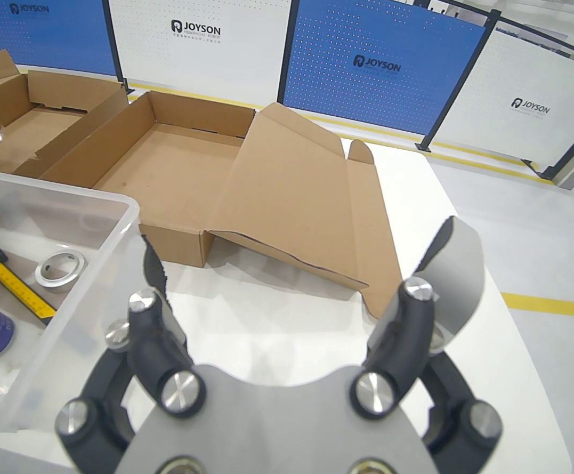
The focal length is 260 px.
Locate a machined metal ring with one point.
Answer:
[61, 270]

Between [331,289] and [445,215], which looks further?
[445,215]

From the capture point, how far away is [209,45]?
6.499 feet

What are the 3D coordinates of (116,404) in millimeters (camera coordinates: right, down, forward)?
(-49, 48, 72)

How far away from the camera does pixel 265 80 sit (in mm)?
2168

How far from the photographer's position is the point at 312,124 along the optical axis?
0.513m

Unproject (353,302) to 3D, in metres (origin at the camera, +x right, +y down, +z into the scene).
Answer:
(0.082, 0.080, 0.321)

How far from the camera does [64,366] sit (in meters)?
0.181

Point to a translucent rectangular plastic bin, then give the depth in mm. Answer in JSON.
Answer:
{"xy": [39, 184], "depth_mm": 233}

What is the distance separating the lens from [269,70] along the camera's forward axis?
2.098 meters

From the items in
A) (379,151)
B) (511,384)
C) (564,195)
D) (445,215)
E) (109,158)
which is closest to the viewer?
(511,384)

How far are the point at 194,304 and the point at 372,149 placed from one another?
50.4cm

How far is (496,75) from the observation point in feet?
6.306

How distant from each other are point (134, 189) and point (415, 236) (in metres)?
0.450

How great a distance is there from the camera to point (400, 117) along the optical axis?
229.7 centimetres

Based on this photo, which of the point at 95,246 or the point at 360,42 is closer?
the point at 95,246

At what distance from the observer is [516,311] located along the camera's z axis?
1298 mm

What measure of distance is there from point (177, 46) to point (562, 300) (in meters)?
3.254

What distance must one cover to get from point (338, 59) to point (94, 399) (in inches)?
97.82
